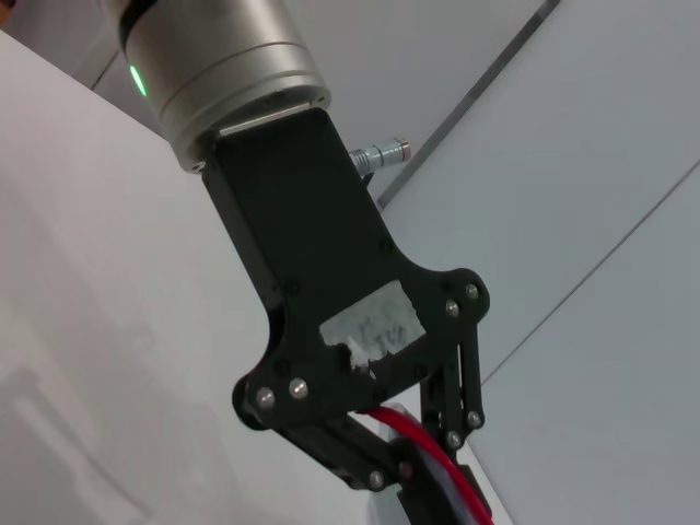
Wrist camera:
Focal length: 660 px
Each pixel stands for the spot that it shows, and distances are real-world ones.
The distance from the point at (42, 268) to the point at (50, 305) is 3 cm.
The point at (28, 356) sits 37 cm from the camera.
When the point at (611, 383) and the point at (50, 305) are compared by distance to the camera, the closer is the point at (50, 305).
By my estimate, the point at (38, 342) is 38 cm from the camera.
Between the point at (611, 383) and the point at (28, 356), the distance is 58 cm.
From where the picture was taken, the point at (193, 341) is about 48 cm away.
